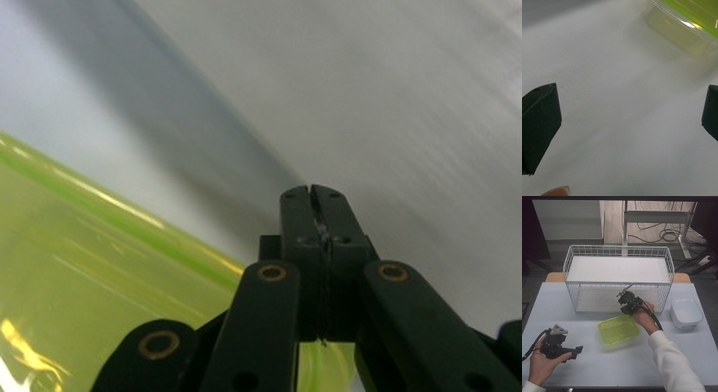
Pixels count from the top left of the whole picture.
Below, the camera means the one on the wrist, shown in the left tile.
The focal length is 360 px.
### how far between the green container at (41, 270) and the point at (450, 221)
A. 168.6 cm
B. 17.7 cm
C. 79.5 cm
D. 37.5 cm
B

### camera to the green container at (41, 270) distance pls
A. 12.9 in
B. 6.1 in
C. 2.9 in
B

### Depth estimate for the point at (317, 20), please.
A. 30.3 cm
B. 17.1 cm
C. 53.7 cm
B

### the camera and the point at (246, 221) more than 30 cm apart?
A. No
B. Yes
A

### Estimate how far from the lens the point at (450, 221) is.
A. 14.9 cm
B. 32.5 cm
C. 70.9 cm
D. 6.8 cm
A

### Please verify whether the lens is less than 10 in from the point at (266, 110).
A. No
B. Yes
B

